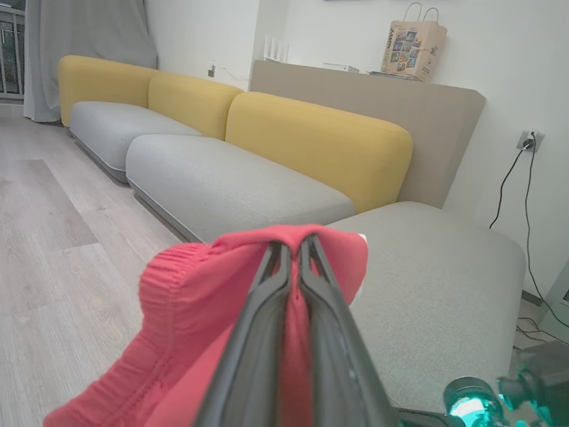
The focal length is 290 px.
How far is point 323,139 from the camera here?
1.396 meters

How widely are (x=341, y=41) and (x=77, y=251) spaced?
192.0cm

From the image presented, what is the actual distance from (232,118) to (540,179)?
1.710 m

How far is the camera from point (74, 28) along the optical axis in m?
2.622

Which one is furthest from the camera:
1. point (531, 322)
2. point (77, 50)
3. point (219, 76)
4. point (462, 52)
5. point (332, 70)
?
point (77, 50)

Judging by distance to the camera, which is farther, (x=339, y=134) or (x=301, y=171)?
(x=301, y=171)

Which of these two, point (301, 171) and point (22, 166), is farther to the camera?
point (22, 166)

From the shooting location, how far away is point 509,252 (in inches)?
37.97

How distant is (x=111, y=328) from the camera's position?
0.847 metres

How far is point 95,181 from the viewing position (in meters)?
1.740

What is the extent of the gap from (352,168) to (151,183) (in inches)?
37.70

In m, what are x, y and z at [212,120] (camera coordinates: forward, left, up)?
(1.976, 0.487, 0.631)

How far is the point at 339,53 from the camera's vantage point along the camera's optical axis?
192.2 centimetres

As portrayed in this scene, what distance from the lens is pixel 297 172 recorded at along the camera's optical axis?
4.518 feet

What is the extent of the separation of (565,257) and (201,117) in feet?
7.293

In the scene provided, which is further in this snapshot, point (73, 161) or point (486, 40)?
point (73, 161)

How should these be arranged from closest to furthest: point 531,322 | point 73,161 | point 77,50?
point 531,322 < point 73,161 < point 77,50

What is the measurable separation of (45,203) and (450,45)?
2168mm

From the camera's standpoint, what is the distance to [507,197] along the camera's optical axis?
1.300 metres

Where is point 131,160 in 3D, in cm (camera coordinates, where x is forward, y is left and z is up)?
(156.2, 80.4, 28.2)

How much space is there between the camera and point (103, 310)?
0.901 m

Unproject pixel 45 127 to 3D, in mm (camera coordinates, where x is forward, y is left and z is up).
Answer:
(2610, 2127, 768)

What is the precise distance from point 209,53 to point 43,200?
1.727 m
